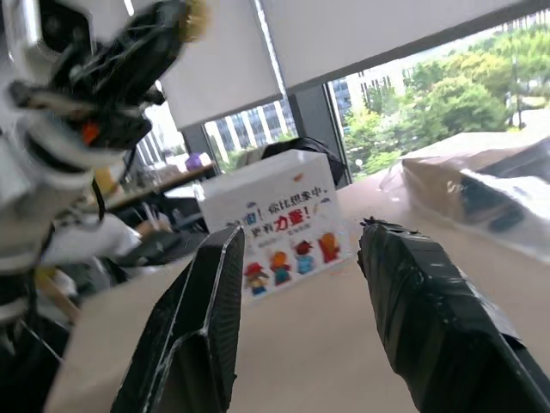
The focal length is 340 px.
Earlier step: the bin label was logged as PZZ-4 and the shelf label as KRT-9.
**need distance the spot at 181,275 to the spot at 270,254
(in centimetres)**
29.6

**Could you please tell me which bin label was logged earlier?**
PZZ-4

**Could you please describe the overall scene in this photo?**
Two black gripper fingers reach over a light tan surface, with a white box showing Chinese text and colorful cartoon figures beyond them. Part of a white and black robot arm is on the left, and clear plastic packaging lies on the right. Behind them, windows with partly lowered blinds look out on green trees and buildings.

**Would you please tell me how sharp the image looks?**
The image is somewhat blurry and soft.

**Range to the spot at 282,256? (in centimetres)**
37.0

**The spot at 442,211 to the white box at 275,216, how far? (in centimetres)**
20.0

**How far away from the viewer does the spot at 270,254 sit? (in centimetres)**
36.5

